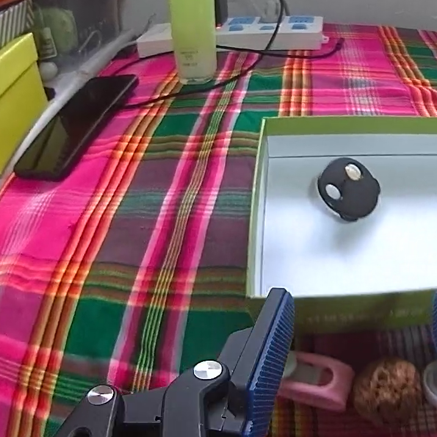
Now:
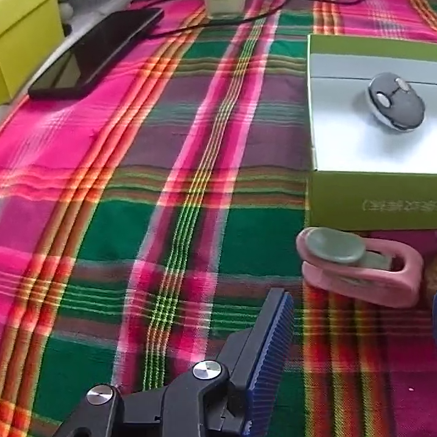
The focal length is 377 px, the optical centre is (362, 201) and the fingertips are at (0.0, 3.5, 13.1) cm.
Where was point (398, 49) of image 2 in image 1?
[358, 123]
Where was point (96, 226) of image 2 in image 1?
[78, 322]
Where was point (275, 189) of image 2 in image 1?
[229, 292]
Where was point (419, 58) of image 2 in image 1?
[380, 132]
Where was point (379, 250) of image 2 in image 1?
[311, 363]
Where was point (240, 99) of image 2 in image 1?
[203, 188]
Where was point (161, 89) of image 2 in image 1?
[132, 174]
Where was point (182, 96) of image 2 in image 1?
[151, 182]
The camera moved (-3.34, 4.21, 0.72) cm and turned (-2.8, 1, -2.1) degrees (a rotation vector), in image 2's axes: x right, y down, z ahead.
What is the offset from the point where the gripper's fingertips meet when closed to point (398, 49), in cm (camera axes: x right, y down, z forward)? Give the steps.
In image 1: (358, 123)
Lens distortion: too large to triangulate
Estimated depth: about 25.4 cm
Right of the camera: about 2.6 cm
Down from the camera: about -10.9 cm
From the fingertips = (right, down, depth) - fingertips = (2.6, -10.9, 25.4) - (0.0, 3.5, 13.1) = (2.6, -14.4, 12.3) cm
Between the fingers? no
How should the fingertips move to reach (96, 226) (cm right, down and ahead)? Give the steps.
In image 1: (78, 322)
Lens distortion: too large to triangulate
Estimated depth: about 15.2 cm
Right of the camera: about -13.1 cm
Down from the camera: about 1.2 cm
From the fingertips = (right, down, depth) - fingertips = (-13.1, 1.2, 15.2) - (0.0, 3.5, 13.1) = (-13.1, -2.3, 2.1) cm
Between the fingers? no
